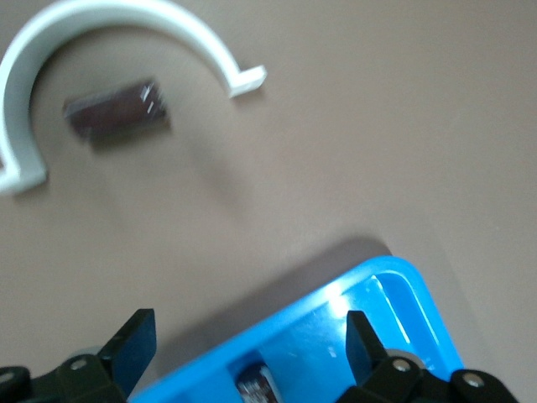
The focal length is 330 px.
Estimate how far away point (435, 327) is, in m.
0.26
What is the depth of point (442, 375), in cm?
28.0
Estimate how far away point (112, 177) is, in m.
0.24
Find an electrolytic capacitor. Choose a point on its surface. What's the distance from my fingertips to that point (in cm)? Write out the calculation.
Where the fingertips would meet: pixel (250, 328), depth ≈ 16.4 cm
Electrolytic capacitor: pixel (116, 111), depth ≈ 21.5 cm
Ahead = object depth - fingertip depth = 21.5 - 16.4 = 5.1 cm
Right of the fingertips ≈ -9.3 cm
Down from the fingertips ≈ -12.5 cm
Straight-line distance = sqrt(ahead^2 + right^2 + down^2) = sqrt(5.1^2 + (-9.3)^2 + (-12.5)^2) = 16.4 cm
